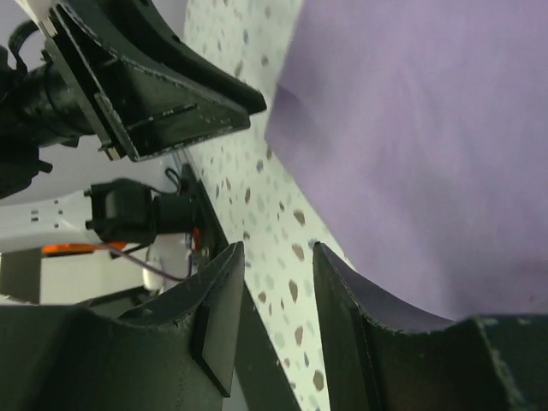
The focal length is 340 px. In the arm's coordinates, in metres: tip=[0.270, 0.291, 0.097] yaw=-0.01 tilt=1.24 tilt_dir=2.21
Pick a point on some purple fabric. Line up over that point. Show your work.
Purple fabric: at (408, 126)
Where the gripper would land: (405, 240)
Offset right in the picture ≈ -0.001 m
Offset up in the picture ≈ 0.064 m
Picture right, in the arm's axes = (cos(yaw), sin(yaw)) = (cos(-0.01), sin(-0.01)) = (1.000, -0.010)
Picture up, in the arm's axes = (-sin(yaw), cos(yaw)) = (0.010, 1.000)
Move = offset right · picture right + offset up · picture up = -0.001 · (1.000, -0.010) + 0.064 · (0.010, 1.000) = (0.000, 0.064) m
Goal = tip + move = (0.270, 0.291) + (0.000, 0.064) = (0.270, 0.355) m
Length of the move = √(0.000² + 0.064²) = 0.064 m
Lined up already (within 0.02 m)? 0.064 ≥ 0.02, so no
